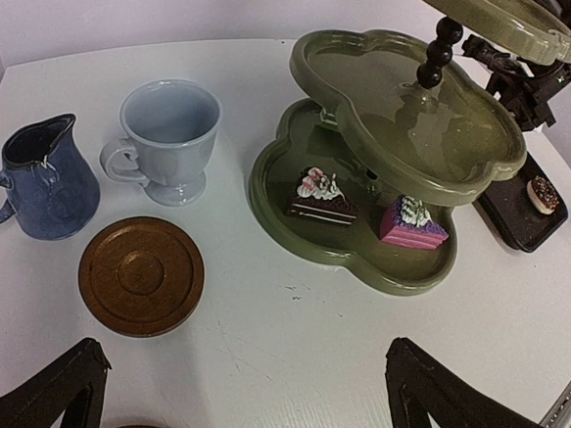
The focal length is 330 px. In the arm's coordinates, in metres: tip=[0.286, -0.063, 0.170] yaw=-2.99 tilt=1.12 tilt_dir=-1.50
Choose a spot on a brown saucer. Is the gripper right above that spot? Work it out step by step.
Brown saucer: at (141, 266)
Going straight down, the gripper lands at: (212, 393)
Error right in the image: about -0.066 m
Error up in the image: about 0.101 m
Image right, in the arm's axes = (cos(yaw), sin(yaw)) = (cos(-2.99), sin(-2.99)) = (-0.989, -0.151)
Image up, in the arm's axes = (-sin(yaw), cos(yaw)) = (0.151, -0.989)
Move = error right * image right + error up * image up = -0.066 * (-0.989, -0.151) + 0.101 * (0.151, -0.989) = (0.081, -0.090) m
Goal = tip + move = (0.286, -0.063) + (0.081, -0.090) = (0.367, -0.153) m
Distance to move = sqrt(0.081^2 + (-0.090)^2) = 0.121 m
Lined up (within 0.02 m)? 0.121 >= 0.02, so no
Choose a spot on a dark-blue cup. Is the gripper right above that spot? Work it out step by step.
Dark-blue cup: at (49, 183)
Going straight down, the gripper lands at: (212, 393)
Error right in the image: about -0.151 m
Error up in the image: about 0.140 m
Image right, in the arm's axes = (cos(yaw), sin(yaw)) = (cos(-2.99), sin(-2.99)) = (-0.989, -0.151)
Image up, in the arm's axes = (-sin(yaw), cos(yaw)) = (0.151, -0.989)
Move = error right * image right + error up * image up = -0.151 * (-0.989, -0.151) + 0.140 * (0.151, -0.989) = (0.170, -0.116) m
Goal = tip + move = (0.286, -0.063) + (0.170, -0.116) = (0.456, -0.179) m
Distance to move = sqrt(0.170^2 + (-0.116)^2) = 0.206 m
Lined up (within 0.02 m)? 0.206 >= 0.02, so no
